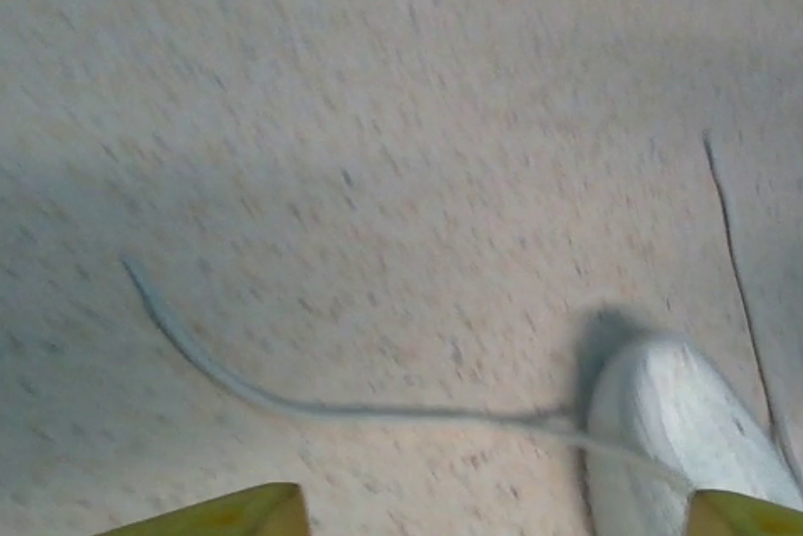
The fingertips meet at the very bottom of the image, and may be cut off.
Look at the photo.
How far ahead of the fingertips, along the gripper's axis, is the white sneaker?
About 5 in

Does the end effector have to travel left to line up with the white sneaker?
Nope

